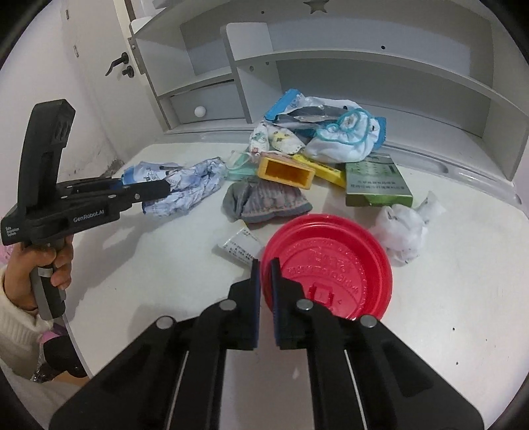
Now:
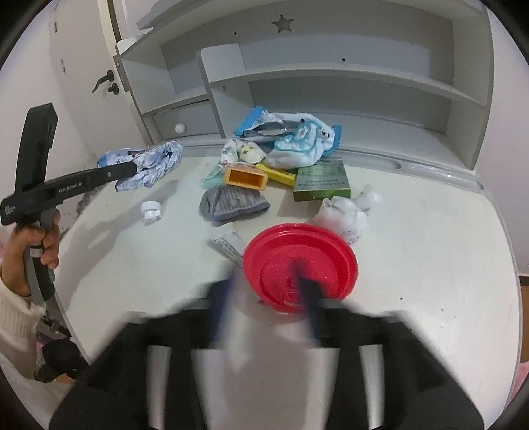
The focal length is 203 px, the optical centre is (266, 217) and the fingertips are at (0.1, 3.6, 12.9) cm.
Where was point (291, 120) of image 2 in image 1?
[333, 106]
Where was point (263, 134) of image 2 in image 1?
[300, 120]
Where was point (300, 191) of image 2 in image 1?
[354, 194]
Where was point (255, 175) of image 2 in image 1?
[298, 169]
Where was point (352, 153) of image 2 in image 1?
[393, 149]
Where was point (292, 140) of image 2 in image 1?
[337, 130]
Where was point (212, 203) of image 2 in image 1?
[240, 200]
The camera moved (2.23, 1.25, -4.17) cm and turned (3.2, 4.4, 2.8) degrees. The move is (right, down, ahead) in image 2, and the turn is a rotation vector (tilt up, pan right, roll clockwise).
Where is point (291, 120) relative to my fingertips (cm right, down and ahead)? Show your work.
Match in image 1: (333, 106)
Lens distortion: too large to triangulate
Depth ≈ 26.5 cm
Right of the camera ≈ 3.5 cm
Down from the camera ≈ -13.8 cm
From the fingertips = (right, down, depth) - fingertips = (3.5, -13.8, 26.5) - (0.1, 3.6, 12.9) = (3.4, -17.4, 13.6) cm
If I closed now, would that point be between the fingertips? no
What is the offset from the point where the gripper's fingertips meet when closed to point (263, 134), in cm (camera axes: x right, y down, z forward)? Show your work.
Match in image 1: (300, 120)
Lens distortion: too large to triangulate
Depth ≈ 27.5 cm
Right of the camera ≈ -0.4 cm
Down from the camera ≈ -11.9 cm
From the fingertips = (right, down, depth) - fingertips = (-0.4, -11.9, 27.5) - (0.1, 3.6, 12.9) = (-0.5, -15.5, 14.6) cm
If I closed now, would that point be between the fingertips? no
